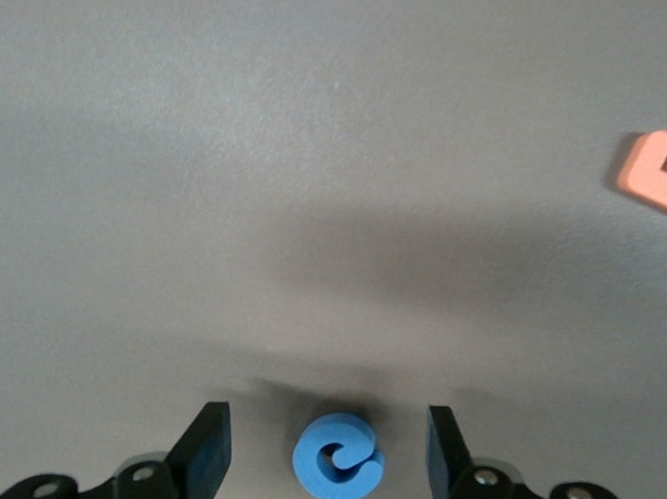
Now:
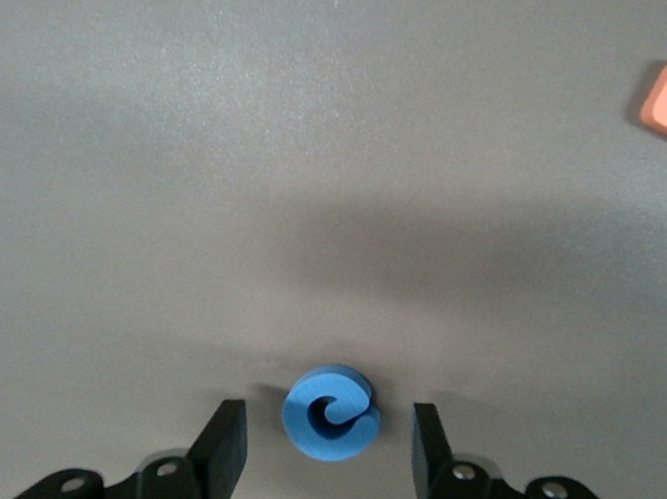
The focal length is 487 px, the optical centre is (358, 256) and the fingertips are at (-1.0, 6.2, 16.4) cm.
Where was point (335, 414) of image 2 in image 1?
[342, 459]
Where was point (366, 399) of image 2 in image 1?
[370, 445]
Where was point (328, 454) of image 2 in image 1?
[335, 496]
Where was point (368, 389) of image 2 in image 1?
[372, 436]
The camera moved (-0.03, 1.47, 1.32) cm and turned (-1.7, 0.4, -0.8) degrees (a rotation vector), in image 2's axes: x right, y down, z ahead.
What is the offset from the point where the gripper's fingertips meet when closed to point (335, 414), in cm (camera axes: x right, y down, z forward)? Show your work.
Same point in image 1: (342, 459)
Lens distortion: small
Without the rotation = (342, 459) rotated by (1.7, -0.4, 0.8) degrees = (336, 442)
Parallax in y = 442 - 414 = 28 px
Pixels from centre = 442 - 256 = 186 px
Depth = (focal length * move down - pixels from centre * move ahead) / parallax = (487 * 1.47 - 186 * 1.32) / 28 = (715.89 - 245.52) / 28 = 470.37 / 28 = 16.8 cm
Right of the camera = (x - centre x) * depth / focal length = (335 - 358) * 16.8 / 487 = -0.8 cm
Down from the camera = (y - centre y) * depth / focal length = (414 - 256) * 16.8 / 487 = 5.5 cm
From the fingertips = (right, down, depth) - fingertips = (-0.8, 5.5, 16.8) - (-1.0, 6.2, 16.4) = (0.2, -0.7, 0.4) cm
If I closed now, would that point be between the fingertips? yes
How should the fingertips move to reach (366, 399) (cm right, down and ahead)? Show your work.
Same point in image 1: (370, 445)
Lens distortion: small
Without the rotation = (370, 445) rotated by (1.7, -0.4, 0.8) degrees = (364, 429)
Parallax in y = 429 - 399 = 30 px
Pixels from centre = 429 - 256 = 173 px
Depth = (focal length * move down - pixels from centre * move ahead) / parallax = (487 * 1.47 - 173 * 1.32) / 30 = (715.89 - 228.36) / 30 = 487.53 / 30 = 16.3 cm
Right of the camera = (x - centre x) * depth / focal length = (366 - 358) * 16.3 / 487 = 0.3 cm
Down from the camera = (y - centre y) * depth / focal length = (399 - 256) * 16.3 / 487 = 4.8 cm
From the fingertips = (right, down, depth) - fingertips = (0.3, 4.8, 16.3) - (-1.0, 6.2, 16.4) = (1.3, -1.4, -0.1) cm
If I closed now, would that point be between the fingertips? maybe
